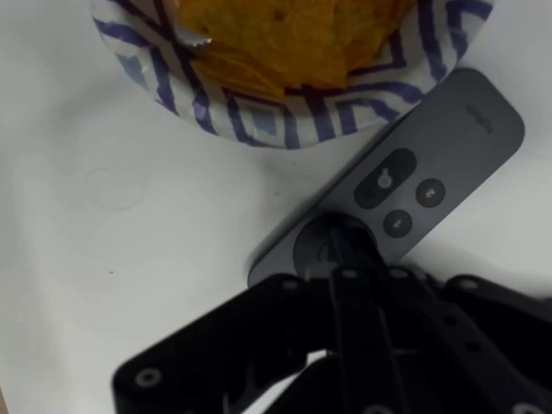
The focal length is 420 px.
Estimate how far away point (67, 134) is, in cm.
18.7
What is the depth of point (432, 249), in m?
0.20
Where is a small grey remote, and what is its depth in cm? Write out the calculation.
Location: (457, 137)
Edge pixels: (353, 166), (421, 238)
Apparent size = √((421 - 353)² + (238 - 166)²) = 99 px
Physical size ≈ 4.7 cm
Depth = focal length · physical size / apparent size = 420 · 4.7 / 99 = 19.9 cm
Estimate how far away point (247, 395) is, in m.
0.11
